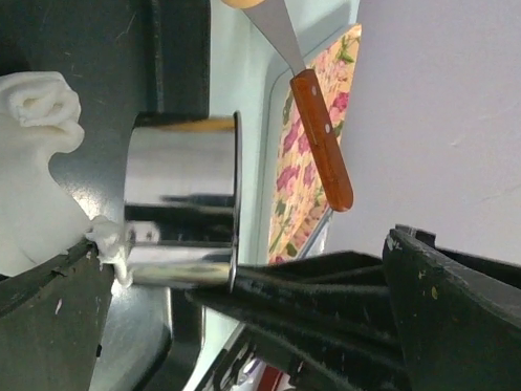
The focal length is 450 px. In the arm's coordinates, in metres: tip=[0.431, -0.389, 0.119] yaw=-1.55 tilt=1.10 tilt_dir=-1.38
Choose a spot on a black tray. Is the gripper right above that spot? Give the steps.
Black tray: at (90, 12)
Going straight down, the gripper lands at: (233, 234)
Gap right in the image ≈ 0.050 m (measured in the arm's xy plane; from this camera angle, the point appears left of the landing spot)
Gap up in the image ≈ 0.042 m
Image right, in the arm's axes = (cos(yaw), sin(yaw)) = (cos(-1.55), sin(-1.55)) = (0.021, -1.000)
Image up, in the arm's axes = (-sin(yaw), cos(yaw)) = (1.000, 0.021)
Move = gap right × image right + gap up × image up = 0.050 × (0.021, -1.000) + 0.042 × (1.000, 0.021) = (0.043, -0.049) m
New position = tip + move = (0.431, -0.389) + (0.043, -0.049) = (0.474, -0.438) m
Length of the move = √(0.043² + (-0.049)²) = 0.065 m
Lined up (within 0.02 m)? 0.065 ≥ 0.02, so no
